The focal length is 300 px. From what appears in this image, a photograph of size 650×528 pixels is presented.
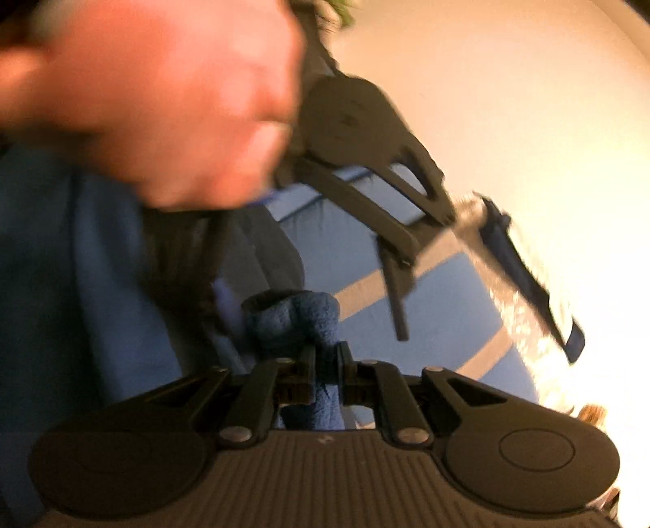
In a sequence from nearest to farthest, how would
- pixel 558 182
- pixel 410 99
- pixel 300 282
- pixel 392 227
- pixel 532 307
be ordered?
pixel 392 227 < pixel 300 282 < pixel 532 307 < pixel 558 182 < pixel 410 99

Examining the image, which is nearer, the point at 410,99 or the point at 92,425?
the point at 92,425

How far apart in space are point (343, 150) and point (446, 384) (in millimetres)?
107

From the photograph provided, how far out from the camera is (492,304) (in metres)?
0.50

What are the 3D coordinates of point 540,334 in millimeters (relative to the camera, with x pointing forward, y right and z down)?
(536, 473, 127)

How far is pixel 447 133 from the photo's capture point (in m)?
0.78

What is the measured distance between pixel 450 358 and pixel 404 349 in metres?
0.09

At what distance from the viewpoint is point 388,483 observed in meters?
0.04

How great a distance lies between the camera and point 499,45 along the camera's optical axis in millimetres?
706

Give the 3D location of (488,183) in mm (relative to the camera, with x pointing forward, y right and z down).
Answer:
(751, 468, -266)

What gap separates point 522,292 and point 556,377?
0.23 metres

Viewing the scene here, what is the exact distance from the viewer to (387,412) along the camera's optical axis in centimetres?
6.5

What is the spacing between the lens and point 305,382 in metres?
0.09

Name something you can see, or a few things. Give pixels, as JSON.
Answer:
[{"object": "blue fleece garment", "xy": [81, 304]}]

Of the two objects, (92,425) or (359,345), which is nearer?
(92,425)

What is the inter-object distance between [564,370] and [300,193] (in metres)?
0.71

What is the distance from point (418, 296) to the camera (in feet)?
1.58

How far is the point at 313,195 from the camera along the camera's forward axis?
536 mm
